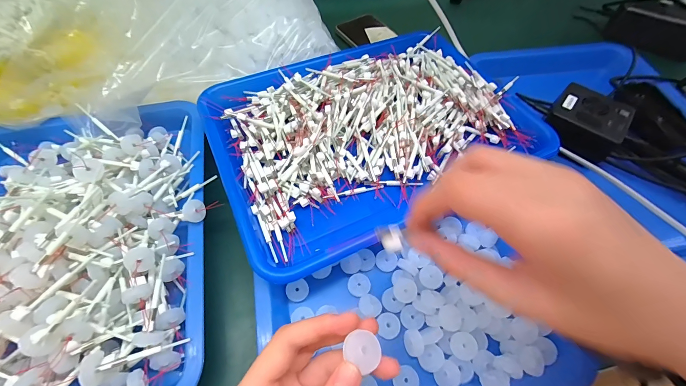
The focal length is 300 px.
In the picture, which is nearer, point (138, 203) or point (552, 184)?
point (552, 184)

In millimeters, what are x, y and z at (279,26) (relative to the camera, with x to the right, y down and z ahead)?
(-78, -205, 369)

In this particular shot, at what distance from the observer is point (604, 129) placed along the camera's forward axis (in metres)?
0.335

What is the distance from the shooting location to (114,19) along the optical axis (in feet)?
1.234

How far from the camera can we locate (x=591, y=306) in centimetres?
12.0

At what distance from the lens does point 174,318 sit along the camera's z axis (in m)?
0.245

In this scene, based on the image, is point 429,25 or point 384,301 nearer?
point 384,301

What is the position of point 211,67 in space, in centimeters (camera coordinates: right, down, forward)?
(-16.1, -15.3, 36.7)

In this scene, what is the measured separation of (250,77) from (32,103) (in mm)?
249

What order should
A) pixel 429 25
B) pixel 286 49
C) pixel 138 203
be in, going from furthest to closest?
pixel 429 25 → pixel 286 49 → pixel 138 203

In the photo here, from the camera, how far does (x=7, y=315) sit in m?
0.209

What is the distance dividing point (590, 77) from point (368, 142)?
0.409 meters

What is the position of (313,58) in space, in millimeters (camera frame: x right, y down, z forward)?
(-37, -169, 377)

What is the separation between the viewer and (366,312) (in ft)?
0.873

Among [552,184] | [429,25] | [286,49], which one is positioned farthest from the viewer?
[429,25]

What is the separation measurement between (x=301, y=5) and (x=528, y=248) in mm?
396

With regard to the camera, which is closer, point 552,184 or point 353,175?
point 552,184

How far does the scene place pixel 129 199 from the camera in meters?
0.267

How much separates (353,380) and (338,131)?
0.232 m

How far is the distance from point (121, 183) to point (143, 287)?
13.0 centimetres

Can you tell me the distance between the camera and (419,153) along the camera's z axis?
0.309m

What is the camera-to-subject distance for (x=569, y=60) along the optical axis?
0.481 m

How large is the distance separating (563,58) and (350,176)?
443mm
